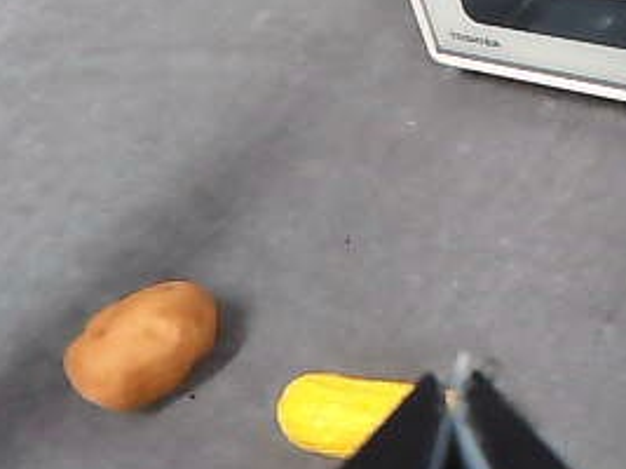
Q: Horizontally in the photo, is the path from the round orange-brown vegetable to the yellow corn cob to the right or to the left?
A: Right.
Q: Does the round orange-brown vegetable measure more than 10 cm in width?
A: No.
